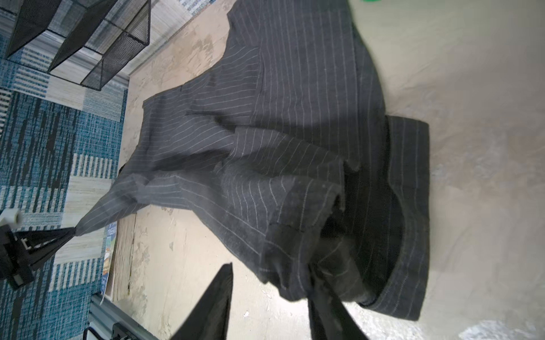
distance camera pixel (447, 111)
Around 18.7 cm.

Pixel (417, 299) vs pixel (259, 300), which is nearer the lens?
Pixel (417, 299).

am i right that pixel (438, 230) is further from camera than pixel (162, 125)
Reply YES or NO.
NO.

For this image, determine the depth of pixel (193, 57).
Around 47.3 cm.

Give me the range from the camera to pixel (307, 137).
Around 24.4 cm.

